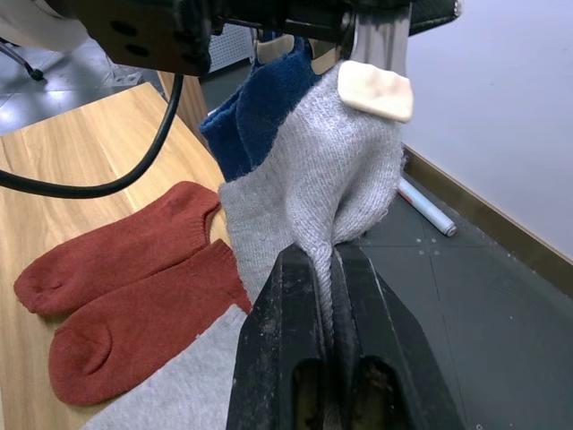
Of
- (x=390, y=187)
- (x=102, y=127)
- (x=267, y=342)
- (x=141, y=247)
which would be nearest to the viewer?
(x=267, y=342)

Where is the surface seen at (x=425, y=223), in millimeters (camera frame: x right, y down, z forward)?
(435, 33, 1110)

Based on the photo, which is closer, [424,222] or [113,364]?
[113,364]

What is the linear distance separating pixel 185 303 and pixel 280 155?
225 millimetres

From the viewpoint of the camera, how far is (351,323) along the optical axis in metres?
0.07

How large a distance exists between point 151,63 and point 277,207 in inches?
2.50

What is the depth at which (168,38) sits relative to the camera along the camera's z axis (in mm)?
97

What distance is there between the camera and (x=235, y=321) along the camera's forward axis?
0.929ft

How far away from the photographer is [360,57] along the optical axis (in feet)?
0.30

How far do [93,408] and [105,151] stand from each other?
286 millimetres

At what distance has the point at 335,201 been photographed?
0.296ft

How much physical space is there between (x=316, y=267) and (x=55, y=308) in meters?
0.28

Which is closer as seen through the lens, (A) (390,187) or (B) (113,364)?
(A) (390,187)

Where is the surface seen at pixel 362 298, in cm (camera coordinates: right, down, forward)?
(1.5, 1.7, 6.9)

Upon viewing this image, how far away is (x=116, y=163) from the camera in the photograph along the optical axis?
0.40 metres

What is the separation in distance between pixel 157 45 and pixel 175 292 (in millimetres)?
232

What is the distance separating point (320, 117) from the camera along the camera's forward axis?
3.50 inches

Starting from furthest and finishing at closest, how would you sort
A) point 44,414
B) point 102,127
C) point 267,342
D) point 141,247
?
point 102,127 > point 141,247 > point 44,414 > point 267,342

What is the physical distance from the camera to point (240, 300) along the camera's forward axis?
0.962 ft

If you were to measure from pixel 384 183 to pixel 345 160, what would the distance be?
0.042ft

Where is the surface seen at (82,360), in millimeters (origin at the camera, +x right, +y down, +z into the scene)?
(-152, 109, 258)

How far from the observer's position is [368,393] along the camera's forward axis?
6.0 cm

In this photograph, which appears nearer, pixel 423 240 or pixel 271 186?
pixel 271 186
